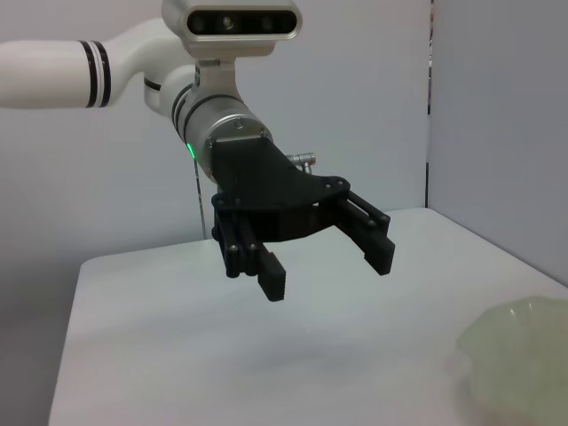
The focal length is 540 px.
Question: The spot at pixel (532, 82) further away than the spot at pixel (29, 287)? Reply YES or NO.
Answer: NO

Question: Is it the case that the spot at pixel (532, 79) is closer to the camera than the spot at pixel (205, 362)? Reply YES or NO.
Answer: NO

Question: What is the depth value of the spot at pixel (506, 359)? No need to be exact. Spell it out.
Answer: twenty inches

